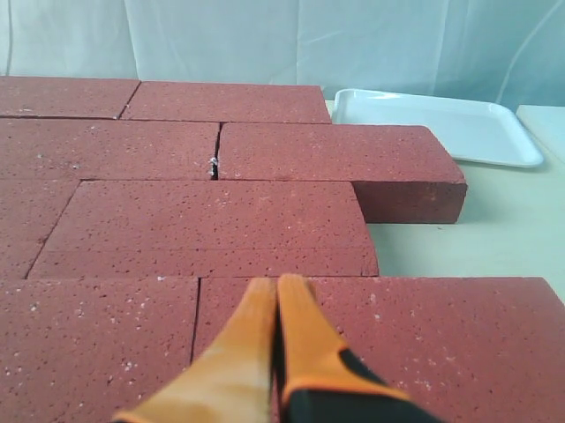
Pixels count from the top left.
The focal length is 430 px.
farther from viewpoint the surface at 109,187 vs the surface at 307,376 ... surface at 109,187
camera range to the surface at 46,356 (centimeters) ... 23.7
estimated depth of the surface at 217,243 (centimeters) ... 32.0
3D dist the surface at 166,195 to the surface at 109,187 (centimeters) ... 5.0
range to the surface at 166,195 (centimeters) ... 36.7
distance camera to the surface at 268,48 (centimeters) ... 66.4
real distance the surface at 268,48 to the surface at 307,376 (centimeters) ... 64.4
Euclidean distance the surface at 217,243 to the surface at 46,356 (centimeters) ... 12.6
